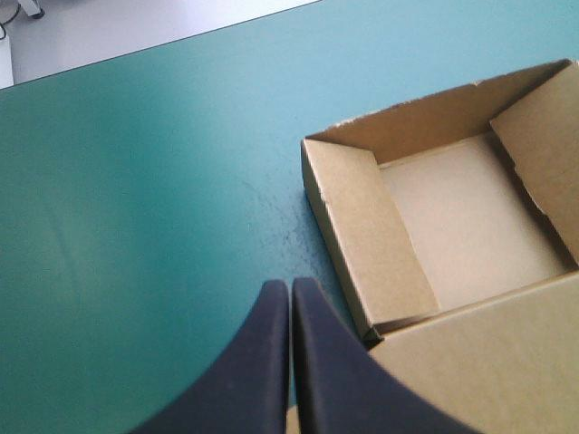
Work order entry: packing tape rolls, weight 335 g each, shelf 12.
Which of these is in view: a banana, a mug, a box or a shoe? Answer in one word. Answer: Box
Give the depth of the surface at <262, 187> relative to the camera. Answer: Maybe 51.9 centimeters.
closest to cam between the surface at <404, 127> and the surface at <446, 14>? Answer: The surface at <404, 127> is in front.
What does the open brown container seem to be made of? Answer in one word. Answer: Cardboard
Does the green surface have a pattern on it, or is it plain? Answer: The green surface looks plain, with no pattern.
camera to the box seen at <451, 226> distance pls Answer: The depth is 48.3 centimeters.
What depth does the camera see the surface at <427, 123> at? Answer: Roughly 46.0 centimeters from the viewpoint.
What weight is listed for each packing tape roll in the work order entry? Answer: Each packing tape roll is listed at 335 g.
